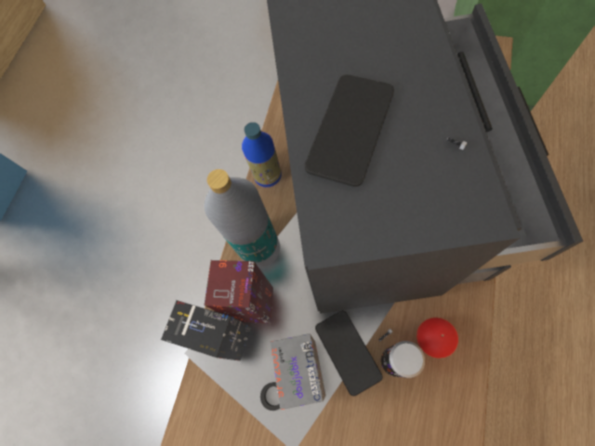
1. From the camera, how far is the phone located at <350, 130>?
A. 113 in
B. 35 in
C. 19 in
D. 63 in
C
2. What's the distance to the bottle located at <261, 155> from the camera position?
A. 56 in
B. 16 in
C. 29 in
C
3. Determine the distance from the can located at <403, 360> to the bottle located at <261, 155>.
A. 4 in
B. 35 in
C. 9 in
D. 17 in
D
